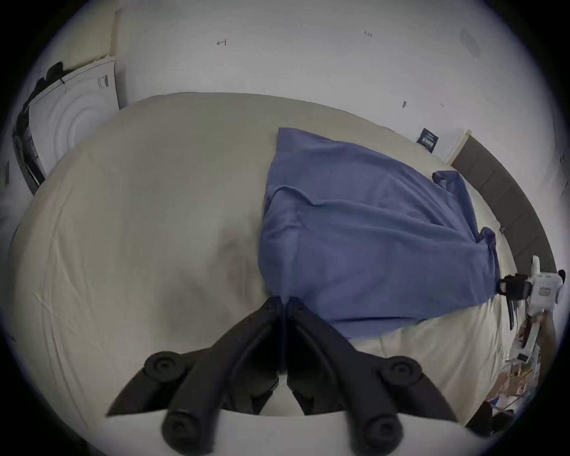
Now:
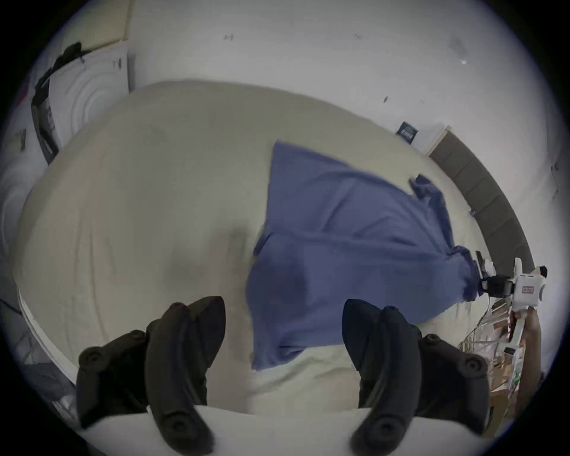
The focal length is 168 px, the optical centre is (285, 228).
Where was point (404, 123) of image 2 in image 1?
[424, 130]
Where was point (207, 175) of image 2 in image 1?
[158, 253]
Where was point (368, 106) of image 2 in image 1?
[385, 112]
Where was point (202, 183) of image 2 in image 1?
[150, 270]
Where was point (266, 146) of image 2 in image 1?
[262, 182]
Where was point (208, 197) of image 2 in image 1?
[158, 304]
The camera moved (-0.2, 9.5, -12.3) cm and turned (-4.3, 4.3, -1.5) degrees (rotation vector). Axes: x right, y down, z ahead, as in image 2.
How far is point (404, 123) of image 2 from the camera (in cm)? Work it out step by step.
Match in image 1: (424, 130)
Lens distortion: too large to triangulate
Depth ~ 84.2 cm
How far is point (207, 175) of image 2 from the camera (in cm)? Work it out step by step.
Match in image 1: (158, 253)
Lens distortion: too large to triangulate
Depth ~ 24.0 cm
